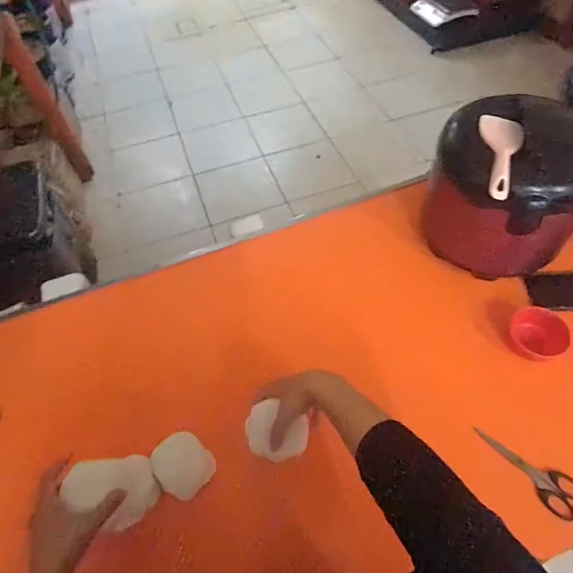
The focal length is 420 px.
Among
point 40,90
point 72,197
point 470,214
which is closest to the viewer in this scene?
point 470,214

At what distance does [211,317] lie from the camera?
94.7 centimetres

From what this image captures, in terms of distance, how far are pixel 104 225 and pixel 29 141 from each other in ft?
1.68

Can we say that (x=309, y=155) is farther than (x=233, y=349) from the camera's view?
Yes

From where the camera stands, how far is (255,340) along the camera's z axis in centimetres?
96.5

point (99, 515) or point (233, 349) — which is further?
point (233, 349)

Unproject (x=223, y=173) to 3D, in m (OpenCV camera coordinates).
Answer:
(-0.328, -0.592, 2.203)

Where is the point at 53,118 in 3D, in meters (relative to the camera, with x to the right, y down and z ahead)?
(-1.075, -0.777, 1.976)

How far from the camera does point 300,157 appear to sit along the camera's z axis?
7.841 ft

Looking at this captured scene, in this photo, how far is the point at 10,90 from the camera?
1781 mm

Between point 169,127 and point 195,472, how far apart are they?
8.321 ft

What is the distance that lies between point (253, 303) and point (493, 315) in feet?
1.62

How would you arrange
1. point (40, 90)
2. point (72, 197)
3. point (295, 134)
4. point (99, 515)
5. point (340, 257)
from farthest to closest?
point (295, 134) → point (72, 197) → point (40, 90) → point (340, 257) → point (99, 515)

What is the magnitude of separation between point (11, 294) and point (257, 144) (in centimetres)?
165.6

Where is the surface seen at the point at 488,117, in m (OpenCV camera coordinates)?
(0.325, -0.272, 0.661)

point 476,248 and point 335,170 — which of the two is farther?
point 335,170

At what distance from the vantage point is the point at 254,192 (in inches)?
89.23

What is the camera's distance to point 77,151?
2.16 meters

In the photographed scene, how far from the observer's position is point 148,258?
212.1 cm

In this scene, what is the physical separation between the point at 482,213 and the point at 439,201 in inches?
3.06

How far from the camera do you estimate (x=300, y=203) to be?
87.35 inches

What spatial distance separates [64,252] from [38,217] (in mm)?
174

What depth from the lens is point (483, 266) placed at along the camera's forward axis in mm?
785
